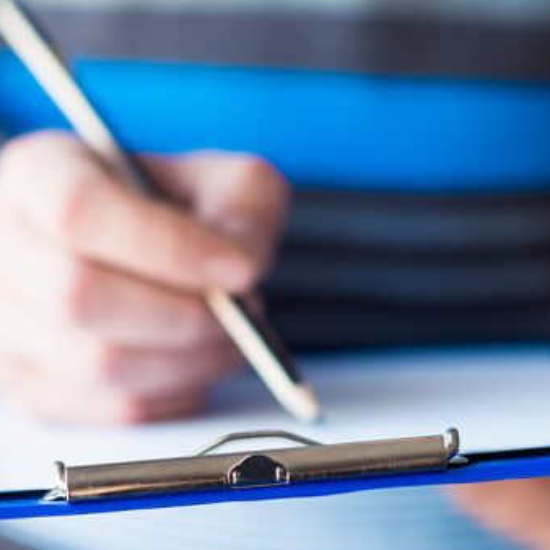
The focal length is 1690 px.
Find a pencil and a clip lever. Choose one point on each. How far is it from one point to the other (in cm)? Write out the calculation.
Pencil: at (140, 179), depth ≈ 57.1 cm
Clip lever: at (257, 466), depth ≈ 42.8 cm
Gap across the image ≈ 9.5 cm
Depth gap = 57.1 - 42.8 = 14.3 cm
Straight-line distance = sqrt(gap across the image^2 + depth gap^2) = sqrt(9.5^2 + 14.3^2) = 17.2 cm
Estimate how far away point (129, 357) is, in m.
0.568
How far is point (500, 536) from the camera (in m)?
0.703
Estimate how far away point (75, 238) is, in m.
0.550
